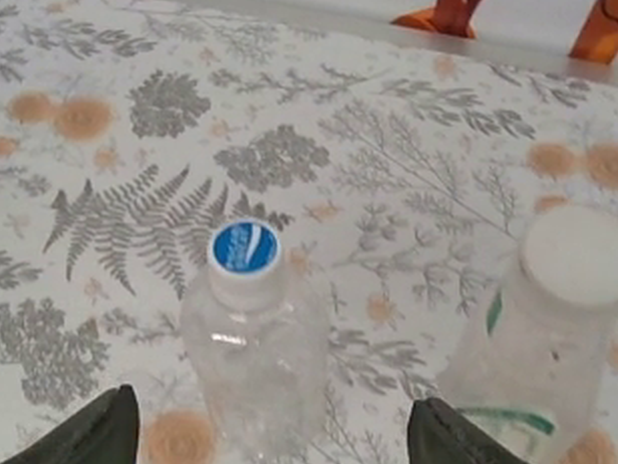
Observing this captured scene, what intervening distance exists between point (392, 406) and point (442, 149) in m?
0.188

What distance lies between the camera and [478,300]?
1.551 feet

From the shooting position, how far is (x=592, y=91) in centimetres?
56.6

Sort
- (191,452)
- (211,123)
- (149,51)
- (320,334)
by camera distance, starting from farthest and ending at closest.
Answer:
(149,51) → (211,123) → (191,452) → (320,334)

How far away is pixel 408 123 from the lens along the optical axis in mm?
551

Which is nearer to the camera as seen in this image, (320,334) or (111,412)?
(111,412)

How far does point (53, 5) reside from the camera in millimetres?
622

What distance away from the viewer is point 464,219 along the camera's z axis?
50.5 cm

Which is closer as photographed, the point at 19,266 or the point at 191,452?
the point at 191,452

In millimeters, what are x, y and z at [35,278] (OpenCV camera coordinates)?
(-170, 29, 483)

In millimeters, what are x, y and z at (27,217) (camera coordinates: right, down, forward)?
(-183, -9, 509)

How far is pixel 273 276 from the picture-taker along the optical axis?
0.302 m

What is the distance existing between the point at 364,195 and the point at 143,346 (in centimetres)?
17.1

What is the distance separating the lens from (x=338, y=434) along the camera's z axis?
426mm

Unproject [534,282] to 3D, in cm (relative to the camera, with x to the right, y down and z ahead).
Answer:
(7.0, 1.6, 24.7)

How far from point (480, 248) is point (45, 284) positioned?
27.0 cm

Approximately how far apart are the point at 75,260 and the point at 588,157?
0.340 meters

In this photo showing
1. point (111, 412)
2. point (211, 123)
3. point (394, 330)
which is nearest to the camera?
point (111, 412)

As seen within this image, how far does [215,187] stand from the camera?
0.521 meters

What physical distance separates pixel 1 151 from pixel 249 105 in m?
0.174

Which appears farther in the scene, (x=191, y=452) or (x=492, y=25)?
(x=492, y=25)

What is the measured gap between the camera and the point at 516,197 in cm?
51.5

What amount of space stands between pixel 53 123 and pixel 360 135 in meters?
0.214
